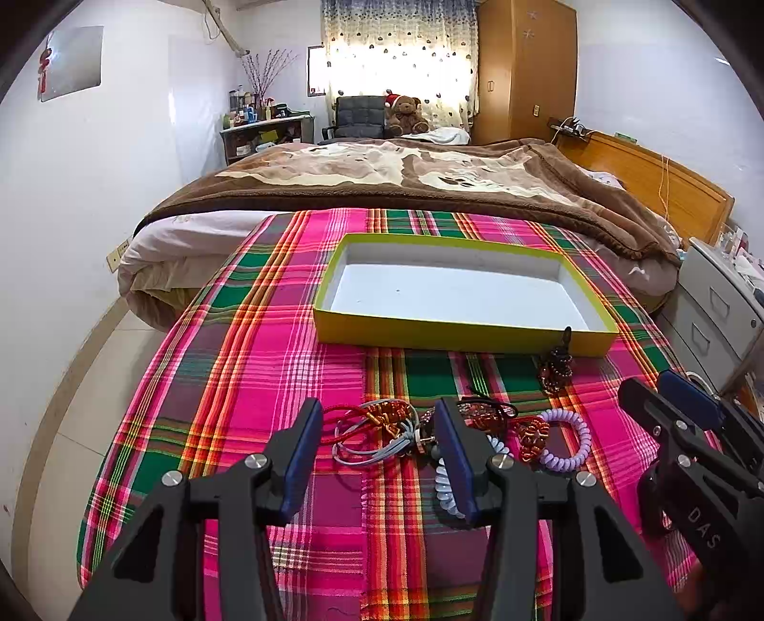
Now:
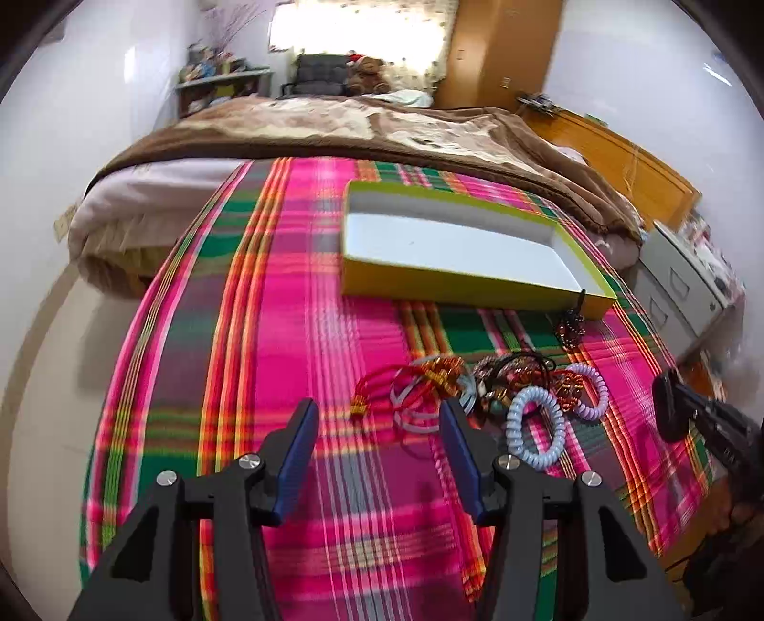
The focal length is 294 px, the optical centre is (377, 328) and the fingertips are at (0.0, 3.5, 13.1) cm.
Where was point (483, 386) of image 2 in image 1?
[420, 432]
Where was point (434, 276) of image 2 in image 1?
[403, 325]
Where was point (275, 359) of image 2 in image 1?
[253, 394]
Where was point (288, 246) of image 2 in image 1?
[286, 297]
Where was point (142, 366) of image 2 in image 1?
[155, 390]
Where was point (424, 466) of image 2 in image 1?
[352, 497]
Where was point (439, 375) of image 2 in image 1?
[381, 418]
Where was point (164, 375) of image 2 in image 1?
[170, 399]
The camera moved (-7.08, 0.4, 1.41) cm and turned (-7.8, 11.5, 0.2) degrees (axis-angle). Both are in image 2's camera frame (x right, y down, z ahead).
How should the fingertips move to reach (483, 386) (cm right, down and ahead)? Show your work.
Match in image 1: (420, 432)
Lens distortion: small
With the camera's turn undone = (420, 432) rotated by (7.8, -11.5, -0.2) degrees = (360, 388)
Shift in x = 360 - 483 = -123 px
Pixels from centre = 360 - 377 = -17 px
Depth = (focal length · move right - pixels from centre · move ahead) / shift = (294 · (-7.08) - (-17) · 1.41) / (-123) = (-2081.52 - (-23.97)) / (-123) = -2057.55 / (-123) = 16.7 cm
Right of the camera ≈ 6.4 cm
Down from the camera ≈ 3.5 cm
From the fingertips = (right, down, depth) - fingertips = (6.4, 3.5, 16.7) - (0.0, 3.5, 13.1) = (6.4, 0.0, 3.6) cm
If I closed now, would that point be between the fingertips? no
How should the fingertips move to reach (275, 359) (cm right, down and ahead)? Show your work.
Match in image 1: (253, 394)
Lens distortion: too large to triangulate
Depth by eye ≈ 17.1 cm
Right of the camera ≈ -6.2 cm
Down from the camera ≈ 1.9 cm
From the fingertips = (right, down, depth) - fingertips = (-6.2, 1.9, 17.1) - (0.0, 3.5, 13.1) = (-6.2, -1.6, 4.0) cm
If I closed now, would that point be between the fingertips? no
